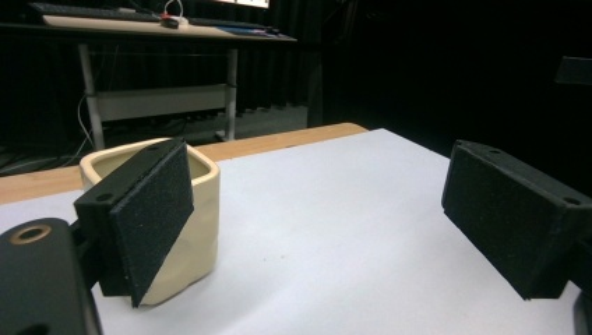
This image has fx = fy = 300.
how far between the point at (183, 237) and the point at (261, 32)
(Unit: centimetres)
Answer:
Estimated: 143.8 cm.
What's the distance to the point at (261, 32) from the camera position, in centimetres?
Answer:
147.2 cm from the camera.
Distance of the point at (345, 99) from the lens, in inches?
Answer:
About 60.6 in from the camera.
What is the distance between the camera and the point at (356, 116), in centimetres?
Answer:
155.8 cm, roughly.
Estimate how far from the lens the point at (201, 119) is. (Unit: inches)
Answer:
Maybe 92.7 in.
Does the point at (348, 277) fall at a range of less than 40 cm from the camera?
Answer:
Yes.
